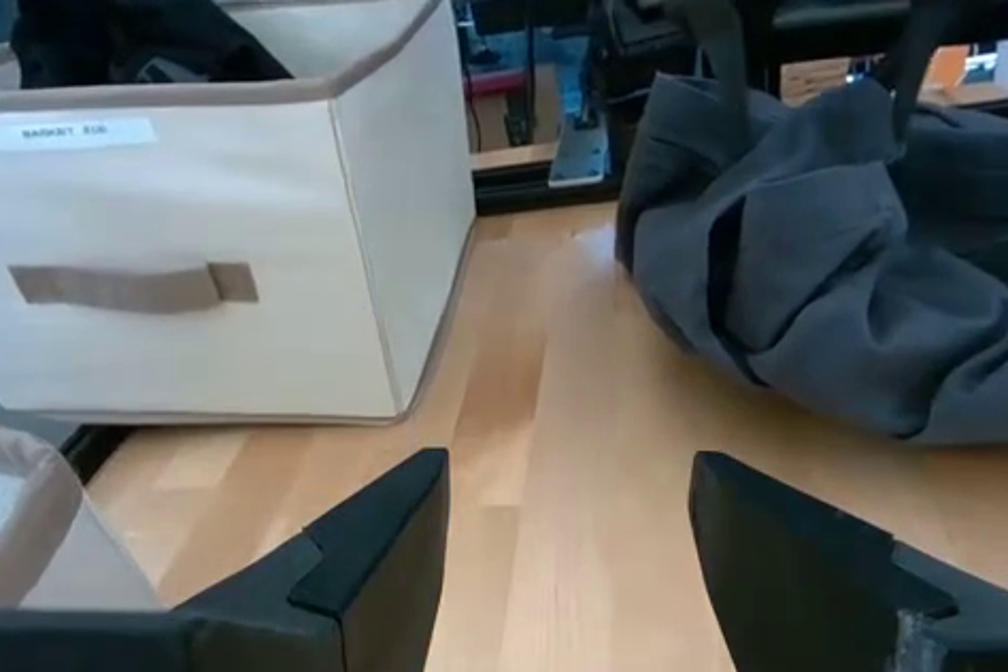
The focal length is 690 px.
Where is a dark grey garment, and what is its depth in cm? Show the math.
Position in the image: (909, 279)
Edges: (887, 431), (893, 134)
Size in pixels = √((893 - 887)² + (431 - 134)²) = 297 px
True size ≈ 14.0 cm
Distance from the camera = focal length · true size / size in pixels = 690 · 14.0 / 297 = 32.5 cm
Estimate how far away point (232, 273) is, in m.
0.387
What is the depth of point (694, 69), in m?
0.546
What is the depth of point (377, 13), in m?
0.556
